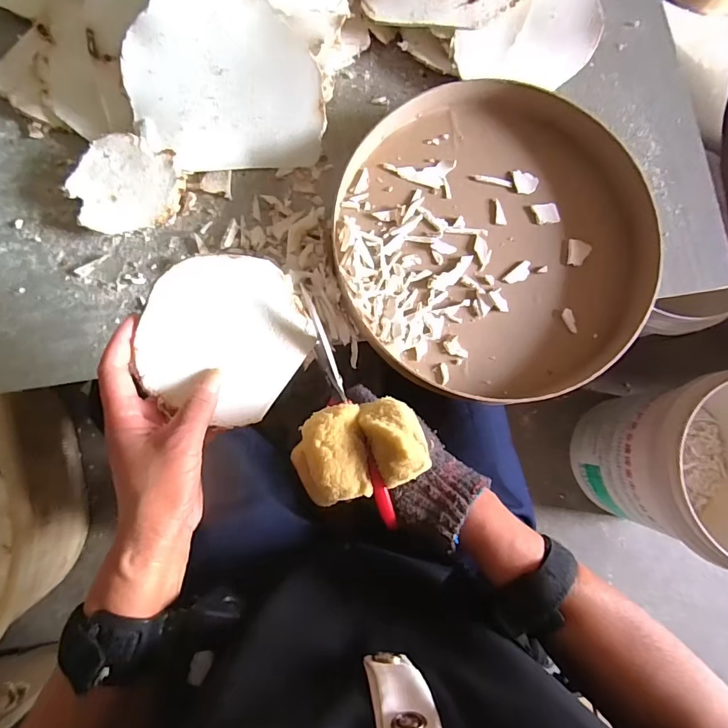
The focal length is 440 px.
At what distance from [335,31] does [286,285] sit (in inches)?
10.73

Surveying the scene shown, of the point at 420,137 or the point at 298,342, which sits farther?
the point at 420,137

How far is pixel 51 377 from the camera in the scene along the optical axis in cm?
42.7

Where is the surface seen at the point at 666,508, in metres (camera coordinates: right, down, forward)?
(0.449, 0.215, 0.658)

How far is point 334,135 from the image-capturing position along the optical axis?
462 mm

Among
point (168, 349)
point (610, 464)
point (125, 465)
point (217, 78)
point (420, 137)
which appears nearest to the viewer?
point (125, 465)

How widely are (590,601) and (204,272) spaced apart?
0.339 meters

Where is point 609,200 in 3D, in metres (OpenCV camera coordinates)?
(0.242, -0.161, 0.438)

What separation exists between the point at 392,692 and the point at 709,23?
1704 mm

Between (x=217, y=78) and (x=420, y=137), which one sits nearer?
(x=217, y=78)

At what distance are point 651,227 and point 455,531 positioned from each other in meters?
0.345

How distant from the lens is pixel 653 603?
2.983 feet

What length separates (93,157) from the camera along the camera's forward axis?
41.9 centimetres

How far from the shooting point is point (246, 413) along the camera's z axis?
32.0cm

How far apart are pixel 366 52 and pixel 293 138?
14.2 centimetres

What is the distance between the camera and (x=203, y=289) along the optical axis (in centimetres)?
32.3

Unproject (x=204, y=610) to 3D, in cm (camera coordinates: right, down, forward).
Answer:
(-10.0, 15.4, 27.7)

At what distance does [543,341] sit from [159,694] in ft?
1.339

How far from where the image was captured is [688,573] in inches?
35.59

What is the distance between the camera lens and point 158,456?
0.270 meters

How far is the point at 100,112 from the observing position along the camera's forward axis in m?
0.420

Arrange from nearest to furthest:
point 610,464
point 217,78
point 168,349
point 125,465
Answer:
point 125,465
point 168,349
point 217,78
point 610,464

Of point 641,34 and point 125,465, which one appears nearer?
point 125,465
